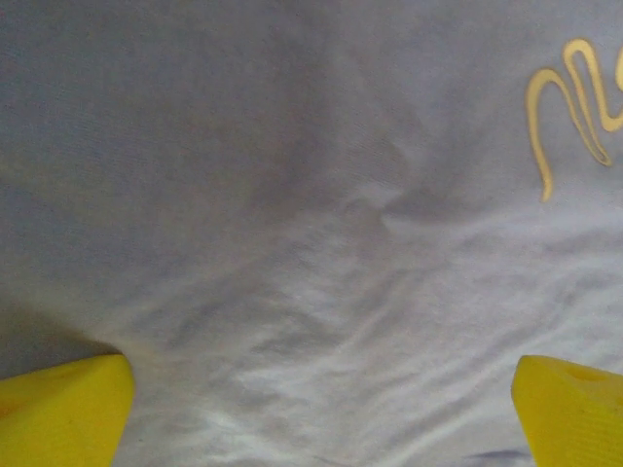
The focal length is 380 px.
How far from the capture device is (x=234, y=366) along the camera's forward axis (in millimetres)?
106

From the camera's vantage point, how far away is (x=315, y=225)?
9.6 cm

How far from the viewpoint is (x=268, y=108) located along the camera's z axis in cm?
8.1

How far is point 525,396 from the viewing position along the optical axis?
0.089 m

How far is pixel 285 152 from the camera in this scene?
0.086 m

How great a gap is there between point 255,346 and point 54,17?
84 millimetres

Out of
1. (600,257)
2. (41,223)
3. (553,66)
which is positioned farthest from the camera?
(600,257)

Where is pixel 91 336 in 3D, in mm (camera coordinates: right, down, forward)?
(-52, 24, 88)

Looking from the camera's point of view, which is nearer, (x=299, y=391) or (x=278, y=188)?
(x=278, y=188)

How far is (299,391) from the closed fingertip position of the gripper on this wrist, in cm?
3.0

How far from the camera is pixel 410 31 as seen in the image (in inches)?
3.31

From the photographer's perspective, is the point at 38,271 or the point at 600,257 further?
the point at 600,257

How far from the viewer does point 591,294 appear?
15.2 centimetres

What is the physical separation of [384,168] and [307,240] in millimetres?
27

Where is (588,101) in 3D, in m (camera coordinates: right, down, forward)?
(0.079, -0.039, 0.110)

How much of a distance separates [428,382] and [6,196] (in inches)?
5.35

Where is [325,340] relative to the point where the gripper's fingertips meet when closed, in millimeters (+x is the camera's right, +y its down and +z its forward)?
(1, -4, 20)

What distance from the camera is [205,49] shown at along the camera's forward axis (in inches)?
2.84

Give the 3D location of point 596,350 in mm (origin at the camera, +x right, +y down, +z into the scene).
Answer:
(128, 53, 173)

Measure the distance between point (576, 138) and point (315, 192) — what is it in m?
0.084

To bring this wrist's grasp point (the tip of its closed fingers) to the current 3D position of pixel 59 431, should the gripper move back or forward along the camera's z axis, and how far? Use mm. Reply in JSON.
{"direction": "back", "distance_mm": 23}

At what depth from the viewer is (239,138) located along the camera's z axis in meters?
0.081

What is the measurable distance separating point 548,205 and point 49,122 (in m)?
0.135

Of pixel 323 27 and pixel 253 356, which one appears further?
pixel 253 356

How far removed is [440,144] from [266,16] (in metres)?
0.053

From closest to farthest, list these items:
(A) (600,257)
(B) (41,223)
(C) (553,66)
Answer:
(B) (41,223), (C) (553,66), (A) (600,257)

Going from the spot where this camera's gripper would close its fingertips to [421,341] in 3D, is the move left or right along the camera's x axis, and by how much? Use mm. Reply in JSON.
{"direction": "right", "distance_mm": 34}
